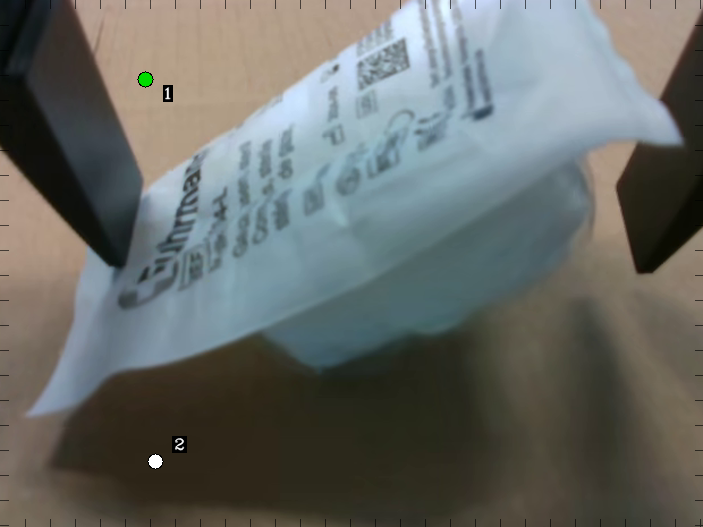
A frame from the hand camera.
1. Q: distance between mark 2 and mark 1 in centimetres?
12.7
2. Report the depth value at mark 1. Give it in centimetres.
19.5
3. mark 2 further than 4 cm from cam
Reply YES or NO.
YES
